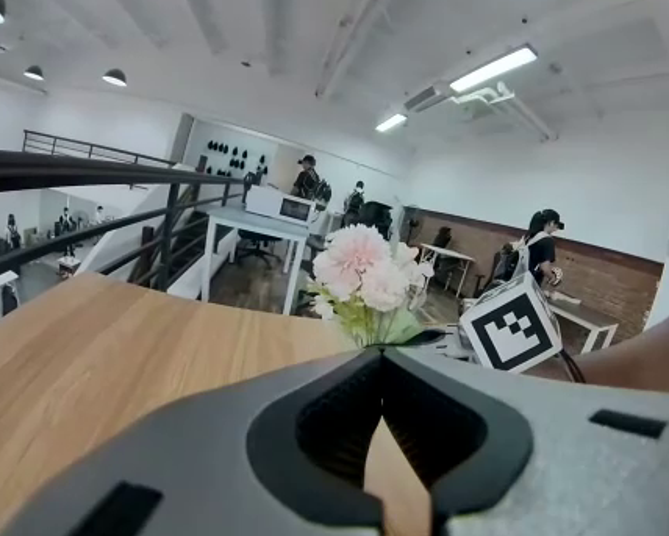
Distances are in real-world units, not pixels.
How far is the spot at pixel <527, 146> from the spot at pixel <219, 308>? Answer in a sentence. The spot at pixel <527, 146> and the spot at pixel <219, 308> are 3.99 m apart.
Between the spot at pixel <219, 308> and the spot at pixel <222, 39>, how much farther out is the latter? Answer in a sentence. Relative to the camera, the spot at pixel <222, 39> is deeper than the spot at pixel <219, 308> by 2.63 m.
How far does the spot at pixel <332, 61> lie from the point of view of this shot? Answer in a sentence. From where the picture was taken, the spot at pixel <332, 61> is about 3.06 m away.
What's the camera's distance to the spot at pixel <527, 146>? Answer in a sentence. The depth of the spot at pixel <527, 146> is 2.43 m.
